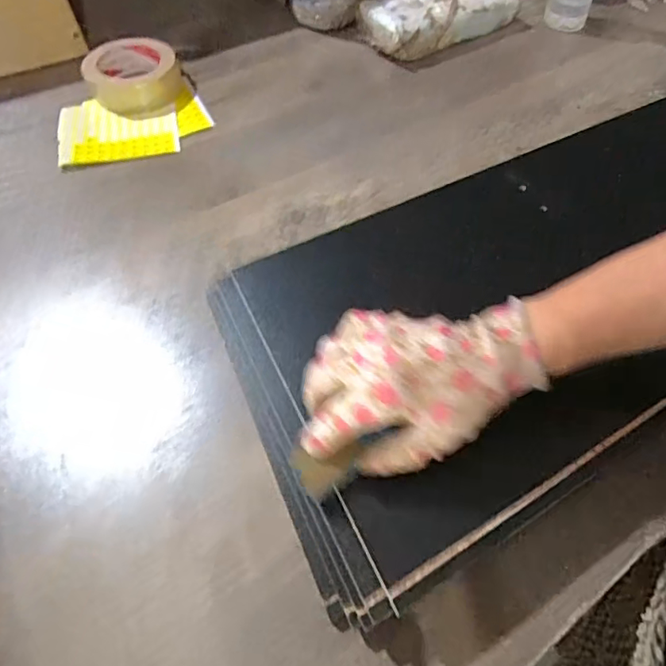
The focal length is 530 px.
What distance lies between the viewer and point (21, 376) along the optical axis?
0.504m

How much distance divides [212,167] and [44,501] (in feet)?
1.212

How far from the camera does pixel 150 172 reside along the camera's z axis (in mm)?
617

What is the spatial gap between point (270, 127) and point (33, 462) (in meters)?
0.435

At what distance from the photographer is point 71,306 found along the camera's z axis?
535mm

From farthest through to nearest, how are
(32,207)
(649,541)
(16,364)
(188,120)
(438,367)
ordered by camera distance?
1. (188,120)
2. (32,207)
3. (16,364)
4. (649,541)
5. (438,367)

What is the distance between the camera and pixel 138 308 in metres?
0.531

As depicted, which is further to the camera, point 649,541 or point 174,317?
point 174,317

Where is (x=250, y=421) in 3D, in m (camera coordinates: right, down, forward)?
(-0.060, 0.065, 0.454)

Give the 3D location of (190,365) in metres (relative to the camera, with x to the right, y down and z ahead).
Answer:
(-0.116, 0.022, 0.488)

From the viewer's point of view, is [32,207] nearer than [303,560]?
No

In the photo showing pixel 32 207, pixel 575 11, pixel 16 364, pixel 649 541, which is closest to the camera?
pixel 649 541

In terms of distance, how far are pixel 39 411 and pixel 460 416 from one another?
13.98 inches

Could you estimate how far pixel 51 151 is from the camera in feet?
2.121

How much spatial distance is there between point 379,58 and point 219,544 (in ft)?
2.120

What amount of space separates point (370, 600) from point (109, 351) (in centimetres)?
31.0

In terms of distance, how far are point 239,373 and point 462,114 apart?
0.448 meters

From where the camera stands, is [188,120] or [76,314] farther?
[188,120]

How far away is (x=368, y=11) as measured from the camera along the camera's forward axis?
70.8cm

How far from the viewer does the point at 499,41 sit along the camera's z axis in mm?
729

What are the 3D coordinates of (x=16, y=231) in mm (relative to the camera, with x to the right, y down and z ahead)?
(-312, -111, 577)

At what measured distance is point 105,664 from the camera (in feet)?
1.307

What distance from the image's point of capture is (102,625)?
409 millimetres
